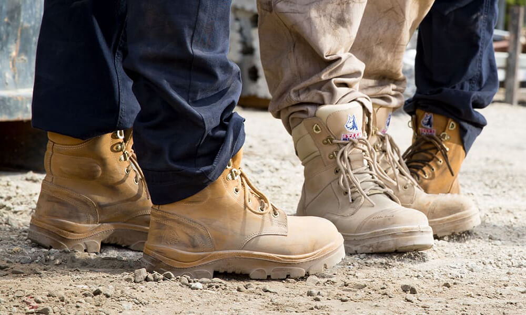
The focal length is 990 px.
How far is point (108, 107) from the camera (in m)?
1.57
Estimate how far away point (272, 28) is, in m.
1.71
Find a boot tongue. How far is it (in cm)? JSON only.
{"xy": [343, 119], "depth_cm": 166.2}
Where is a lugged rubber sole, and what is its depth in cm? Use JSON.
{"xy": [248, 264], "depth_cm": 147.7}
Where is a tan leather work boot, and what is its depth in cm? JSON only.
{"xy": [237, 233], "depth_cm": 146.9}
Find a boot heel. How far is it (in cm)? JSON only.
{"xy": [61, 241], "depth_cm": 160.4}
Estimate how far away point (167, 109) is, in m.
1.37
